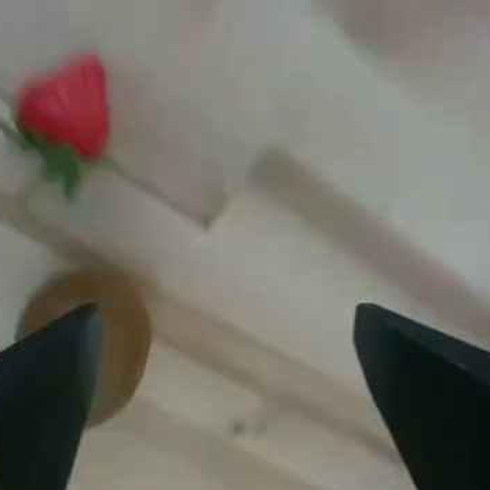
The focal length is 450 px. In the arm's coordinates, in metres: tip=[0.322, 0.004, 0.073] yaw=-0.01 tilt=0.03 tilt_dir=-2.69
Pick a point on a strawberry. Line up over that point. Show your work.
Strawberry: pixel (58, 131)
Spot straight below the gripper: (229, 222)
Gap right in the image ≈ -0.058 m
Gap up in the image ≈ 0.040 m
Image right, in the arm's axes = (cos(yaw), sin(yaw)) = (cos(-0.01), sin(-0.01)) = (1.000, -0.010)
Image up, in the arm's axes = (-sin(yaw), cos(yaw)) = (0.010, 1.000)
Move = gap right × image right + gap up × image up = -0.058 × (1.000, -0.010) + 0.040 × (0.010, 1.000) = (-0.058, 0.041) m
Target = tip + move = (0.322, 0.004) + (-0.058, 0.041) = (0.264, 0.045) m
Distance to move = √((-0.058)² + 0.041²) = 0.071 m
Lined up before moving (within 0.02 m)? 0.071 ≥ 0.02, so no
